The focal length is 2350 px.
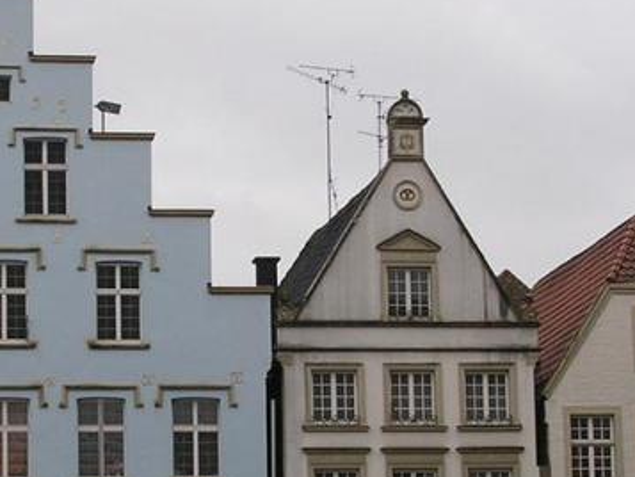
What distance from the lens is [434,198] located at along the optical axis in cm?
5073

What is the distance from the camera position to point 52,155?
50.0 meters

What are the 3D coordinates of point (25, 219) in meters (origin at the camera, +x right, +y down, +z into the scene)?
(-6.15, -0.39, 49.46)

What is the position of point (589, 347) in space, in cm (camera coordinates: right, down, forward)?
(589, 237, 5088)

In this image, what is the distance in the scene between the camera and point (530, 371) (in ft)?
166

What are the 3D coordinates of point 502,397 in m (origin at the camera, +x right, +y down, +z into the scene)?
(3.98, 3.43, 50.51)

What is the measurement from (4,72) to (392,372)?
1044 centimetres

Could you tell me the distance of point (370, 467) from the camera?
49.6 metres

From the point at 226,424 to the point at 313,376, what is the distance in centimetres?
214

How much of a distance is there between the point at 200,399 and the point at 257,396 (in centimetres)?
121

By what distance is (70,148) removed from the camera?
4990cm

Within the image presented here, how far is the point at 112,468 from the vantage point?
49051 mm

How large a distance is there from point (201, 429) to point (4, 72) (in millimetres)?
8677

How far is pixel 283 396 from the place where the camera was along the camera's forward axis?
4975cm

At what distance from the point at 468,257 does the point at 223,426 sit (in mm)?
6478

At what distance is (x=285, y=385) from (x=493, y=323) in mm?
4695

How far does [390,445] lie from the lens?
163 feet

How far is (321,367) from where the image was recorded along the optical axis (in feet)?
164
